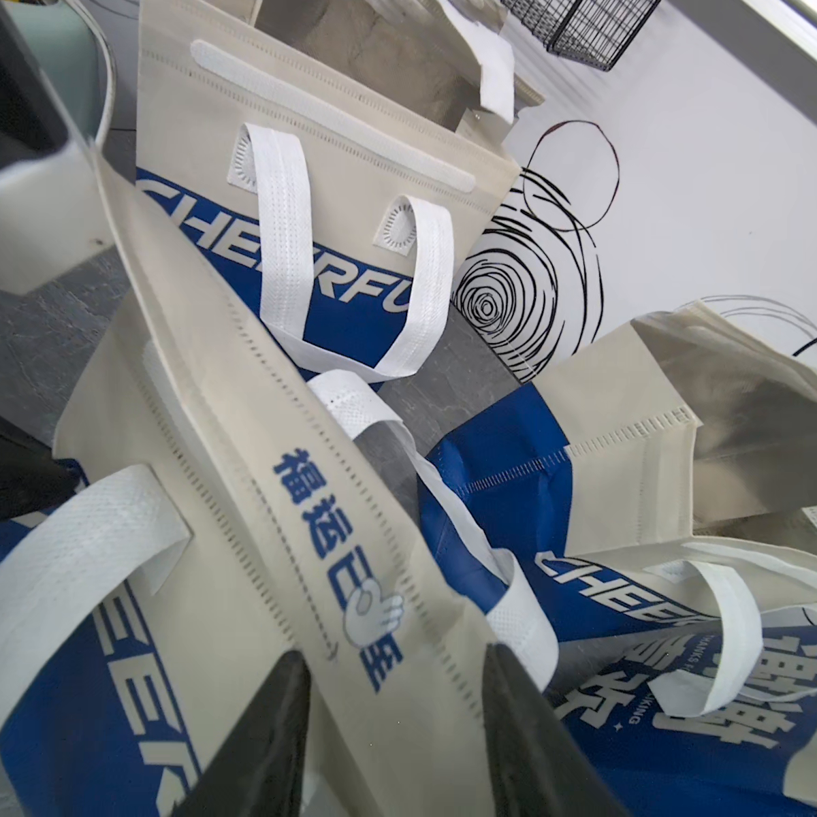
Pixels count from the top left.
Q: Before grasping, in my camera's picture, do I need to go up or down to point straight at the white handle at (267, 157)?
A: up
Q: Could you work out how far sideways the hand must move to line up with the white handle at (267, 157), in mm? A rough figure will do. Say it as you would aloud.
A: left: sixty-two millimetres
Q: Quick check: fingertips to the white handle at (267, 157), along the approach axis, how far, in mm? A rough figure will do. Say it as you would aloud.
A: one hundred seventy-four millimetres
